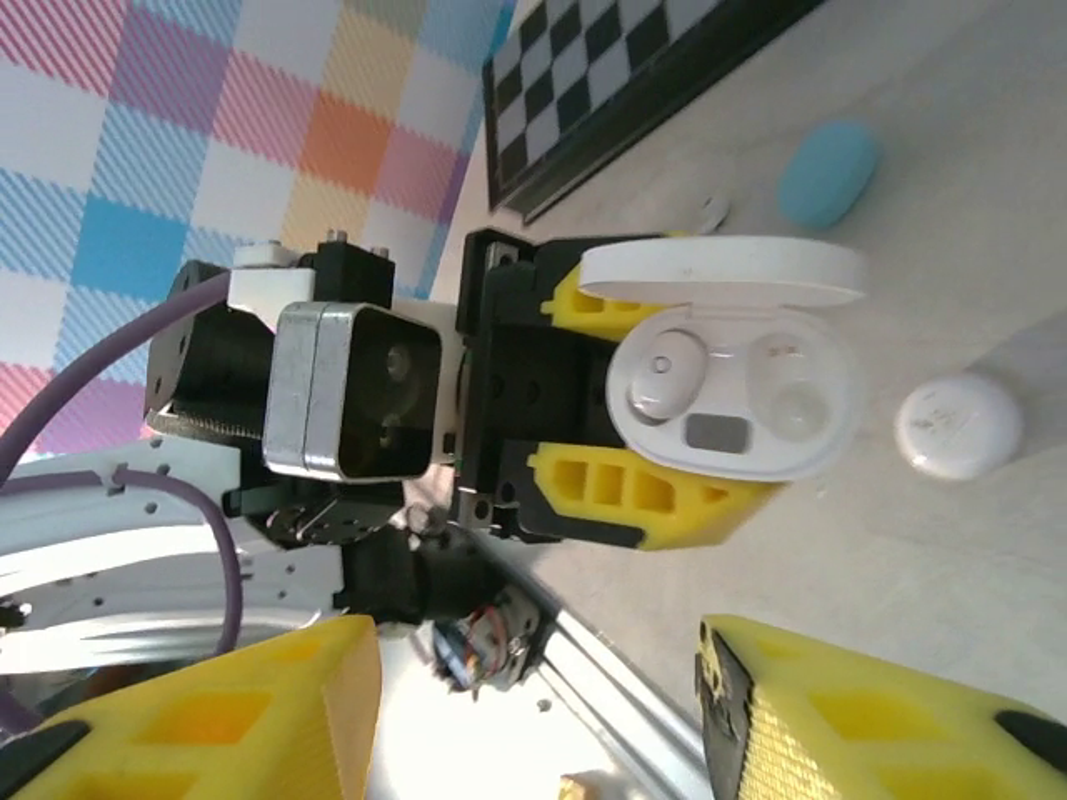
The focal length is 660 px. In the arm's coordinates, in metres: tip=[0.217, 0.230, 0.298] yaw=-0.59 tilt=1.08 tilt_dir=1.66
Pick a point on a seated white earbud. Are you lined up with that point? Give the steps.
Seated white earbud: pixel (667, 367)
Where the gripper would land if it went straight down: (1059, 614)
Gap right in the image ≈ -0.016 m
Gap up in the image ≈ 0.059 m
Image right, in the arm's axes = (cos(yaw), sin(yaw)) = (cos(-0.59), sin(-0.59)) = (0.831, -0.556)
Image up, in the arm's axes = (-sin(yaw), cos(yaw)) = (0.556, 0.831)
Move = gap right * image right + gap up * image up = -0.016 * (0.831, -0.556) + 0.059 * (0.556, 0.831) = (0.020, 0.058) m
Goal = tip + move = (0.217, 0.230) + (0.020, 0.058) = (0.237, 0.288) m
Distance to move = sqrt(0.020^2 + 0.058^2) = 0.061 m
Lined up (within 0.02 m)? 0.061 >= 0.02, so no
